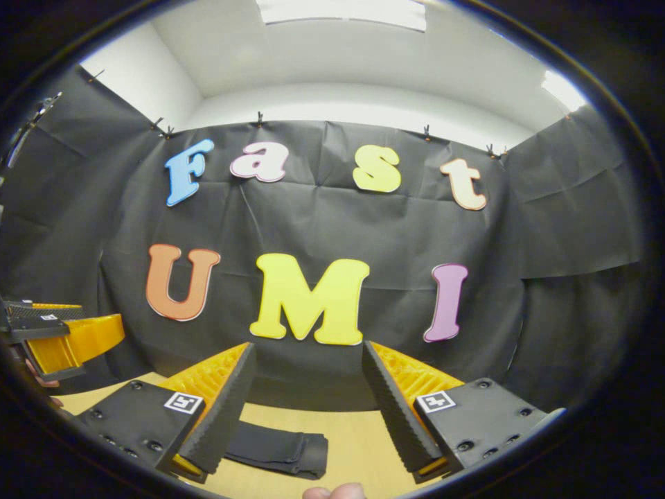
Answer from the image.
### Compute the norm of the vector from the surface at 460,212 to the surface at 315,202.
614 mm

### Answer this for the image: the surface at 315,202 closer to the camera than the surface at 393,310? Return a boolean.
false

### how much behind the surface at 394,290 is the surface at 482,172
175 mm

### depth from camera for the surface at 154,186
763 mm

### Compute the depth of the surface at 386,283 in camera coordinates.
733 mm

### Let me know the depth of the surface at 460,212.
834 mm

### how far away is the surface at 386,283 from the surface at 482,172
859 mm

